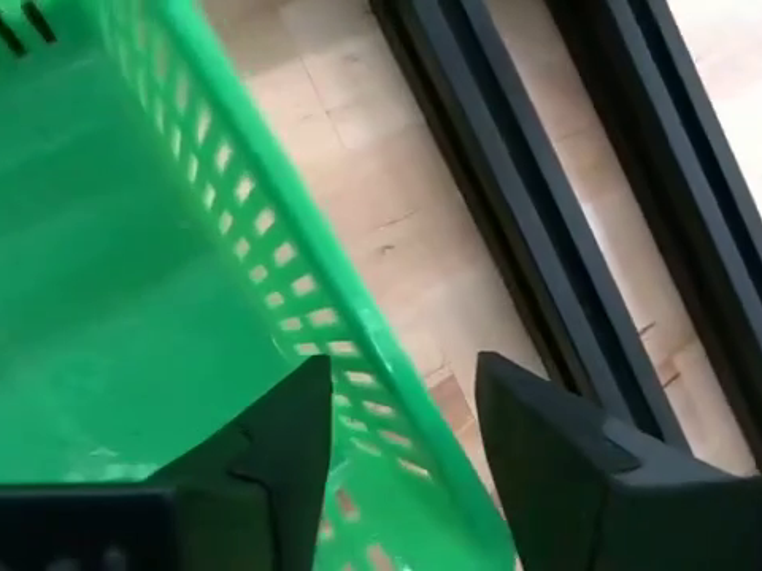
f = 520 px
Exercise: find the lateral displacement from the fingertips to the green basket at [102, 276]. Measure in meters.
For the green basket at [102, 276]: 0.073 m left.

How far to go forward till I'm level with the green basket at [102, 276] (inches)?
About 0.9 in, forward only.

